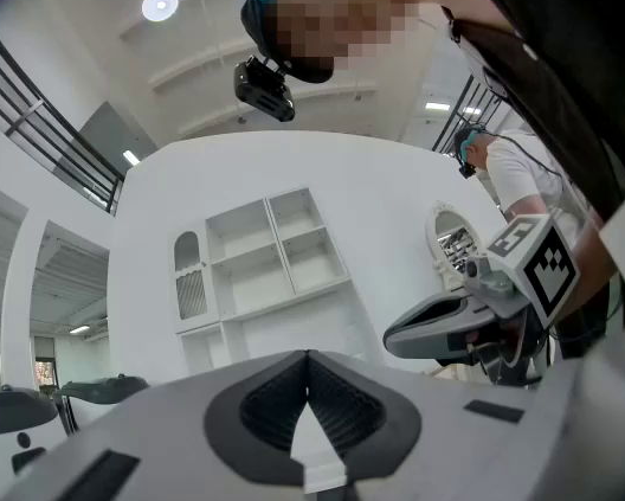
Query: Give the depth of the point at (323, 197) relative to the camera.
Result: Roughly 138.7 centimeters from the viewpoint.
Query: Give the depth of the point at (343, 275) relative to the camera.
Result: Roughly 90.0 centimeters from the viewpoint.
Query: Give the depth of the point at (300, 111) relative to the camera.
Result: Roughly 382.7 centimeters from the viewpoint.
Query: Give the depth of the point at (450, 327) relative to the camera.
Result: Roughly 12.8 centimeters from the viewpoint.
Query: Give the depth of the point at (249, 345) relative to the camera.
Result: Roughly 98.6 centimeters from the viewpoint.
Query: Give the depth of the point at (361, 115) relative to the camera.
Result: Roughly 405.4 centimeters from the viewpoint.
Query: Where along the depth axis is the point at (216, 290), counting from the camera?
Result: About 86.3 centimeters from the camera.
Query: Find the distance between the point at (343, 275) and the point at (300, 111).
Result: Straight line: 459.3 centimeters.
